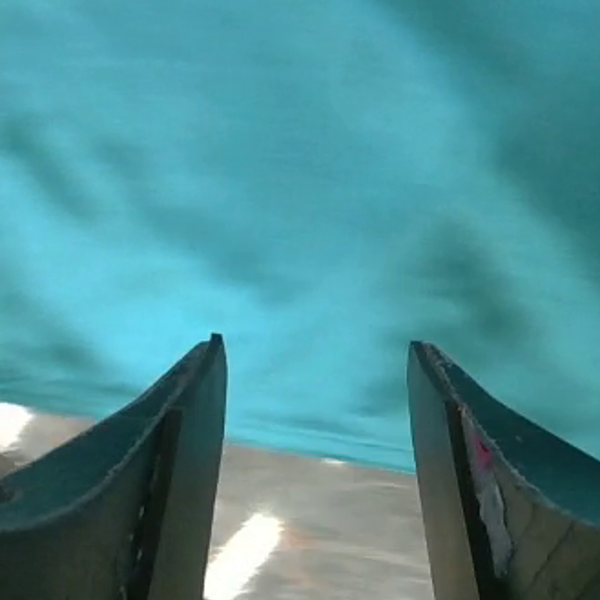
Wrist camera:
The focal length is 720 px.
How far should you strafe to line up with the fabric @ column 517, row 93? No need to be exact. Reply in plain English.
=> 2 in to the right or so.
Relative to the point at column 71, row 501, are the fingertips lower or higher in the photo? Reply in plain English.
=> The fingertips are higher in the photo.
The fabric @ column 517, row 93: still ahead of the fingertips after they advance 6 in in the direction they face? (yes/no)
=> no
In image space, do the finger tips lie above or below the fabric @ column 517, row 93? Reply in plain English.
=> The finger tips appear below the fabric @ column 517, row 93 in the 2D image.
